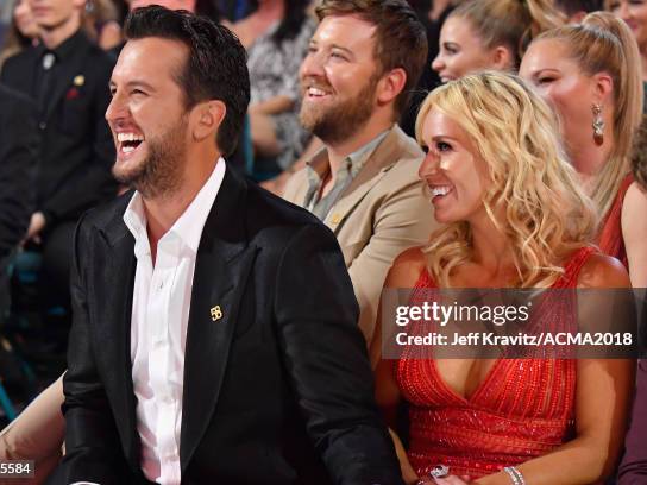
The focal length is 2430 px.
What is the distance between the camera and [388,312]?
5.23 meters

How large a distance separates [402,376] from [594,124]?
4.73 ft

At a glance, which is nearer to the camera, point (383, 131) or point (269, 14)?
point (383, 131)

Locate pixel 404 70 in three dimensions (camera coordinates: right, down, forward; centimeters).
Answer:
(23, -48, 683)

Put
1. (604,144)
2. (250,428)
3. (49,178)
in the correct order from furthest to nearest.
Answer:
(49,178) > (604,144) > (250,428)

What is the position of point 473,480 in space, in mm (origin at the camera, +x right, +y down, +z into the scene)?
(304, 482, 4919)

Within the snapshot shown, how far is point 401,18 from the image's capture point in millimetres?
6844

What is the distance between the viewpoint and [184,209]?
4.94 metres

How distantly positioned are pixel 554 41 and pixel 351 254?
2.90 feet

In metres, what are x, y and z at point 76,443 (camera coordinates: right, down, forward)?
(-0.50, 0.41, 4.90)

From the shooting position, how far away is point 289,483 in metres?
4.74

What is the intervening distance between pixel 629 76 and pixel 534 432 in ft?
5.58

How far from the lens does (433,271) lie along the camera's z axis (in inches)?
204

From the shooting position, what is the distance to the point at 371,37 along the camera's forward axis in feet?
22.2

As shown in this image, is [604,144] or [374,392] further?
[604,144]

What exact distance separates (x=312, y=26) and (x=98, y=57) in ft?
2.87

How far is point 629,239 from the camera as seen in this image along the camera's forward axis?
5721mm

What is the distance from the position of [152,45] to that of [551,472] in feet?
3.84

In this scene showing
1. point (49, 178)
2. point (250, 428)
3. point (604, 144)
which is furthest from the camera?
point (49, 178)

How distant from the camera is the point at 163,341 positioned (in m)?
4.80

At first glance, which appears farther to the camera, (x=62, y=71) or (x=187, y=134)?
(x=62, y=71)

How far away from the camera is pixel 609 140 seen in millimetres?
6342

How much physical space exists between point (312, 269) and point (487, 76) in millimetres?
730
